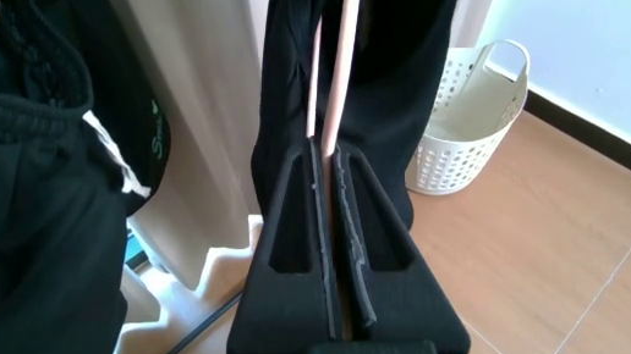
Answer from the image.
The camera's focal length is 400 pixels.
- closer one (the spot at (177, 313), the spot at (528, 162)): spot at (177, 313)
- the spot at (131, 65) camera range (millimetres): 558
- the spot at (45, 131) range from camera (millimetres): 279
- range to the spot at (505, 328) (millimetres): 1091
- the spot at (202, 313) z distance from camera (millimetres): 1137
- depth to the spot at (160, 271) (millimetres): 1202
